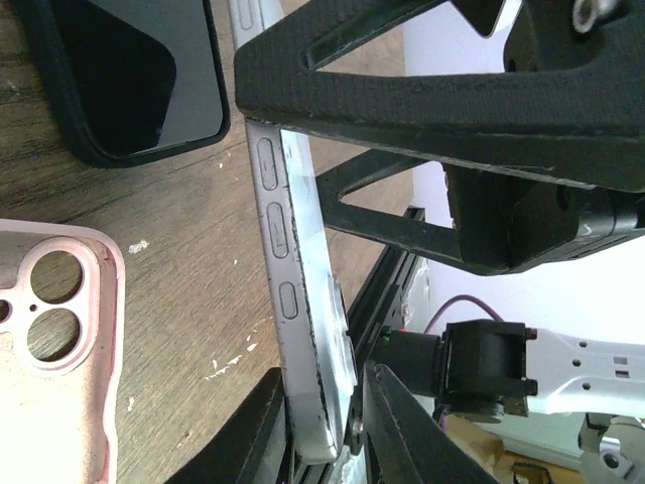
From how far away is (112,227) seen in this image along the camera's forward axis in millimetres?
140

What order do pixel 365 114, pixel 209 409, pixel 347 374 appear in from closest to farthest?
pixel 365 114, pixel 347 374, pixel 209 409

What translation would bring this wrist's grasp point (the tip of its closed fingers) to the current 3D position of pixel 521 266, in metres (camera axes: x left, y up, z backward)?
(-0.068, 0.027, -0.042)

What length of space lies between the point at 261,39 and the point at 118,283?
91 millimetres

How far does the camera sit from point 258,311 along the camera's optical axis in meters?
0.228

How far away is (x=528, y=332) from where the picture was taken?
13.68 inches

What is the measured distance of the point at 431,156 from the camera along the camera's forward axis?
2.94 inches

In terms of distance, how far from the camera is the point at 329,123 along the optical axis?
7.4cm

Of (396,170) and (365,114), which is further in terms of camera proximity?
(396,170)

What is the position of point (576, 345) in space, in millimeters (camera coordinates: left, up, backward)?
(-209, -83, -327)

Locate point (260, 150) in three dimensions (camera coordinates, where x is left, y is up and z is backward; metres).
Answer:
(0.014, 0.020, -0.083)

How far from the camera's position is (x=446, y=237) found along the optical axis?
146 mm

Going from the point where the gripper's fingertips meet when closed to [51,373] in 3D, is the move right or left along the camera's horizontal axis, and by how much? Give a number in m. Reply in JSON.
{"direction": "left", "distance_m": 0.084}

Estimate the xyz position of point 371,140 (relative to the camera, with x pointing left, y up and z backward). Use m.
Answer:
(-0.008, 0.020, -0.074)

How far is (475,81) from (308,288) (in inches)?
1.95

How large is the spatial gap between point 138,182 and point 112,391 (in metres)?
0.075

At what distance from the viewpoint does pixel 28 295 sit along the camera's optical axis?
0.113 metres

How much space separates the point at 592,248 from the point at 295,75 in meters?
0.097

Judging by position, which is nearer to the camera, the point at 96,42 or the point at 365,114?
the point at 365,114

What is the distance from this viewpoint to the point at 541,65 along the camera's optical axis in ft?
0.239

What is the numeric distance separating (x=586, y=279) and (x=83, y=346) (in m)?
0.684

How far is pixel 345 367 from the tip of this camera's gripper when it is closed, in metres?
0.010

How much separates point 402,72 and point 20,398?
51.4 centimetres

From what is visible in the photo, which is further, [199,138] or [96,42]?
[199,138]

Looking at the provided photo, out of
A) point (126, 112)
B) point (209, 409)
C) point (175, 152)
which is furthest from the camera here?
point (209, 409)

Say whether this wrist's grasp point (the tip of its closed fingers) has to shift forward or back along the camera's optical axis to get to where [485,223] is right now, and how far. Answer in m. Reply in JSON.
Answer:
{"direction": "forward", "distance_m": 0.050}

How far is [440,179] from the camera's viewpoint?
0.623m
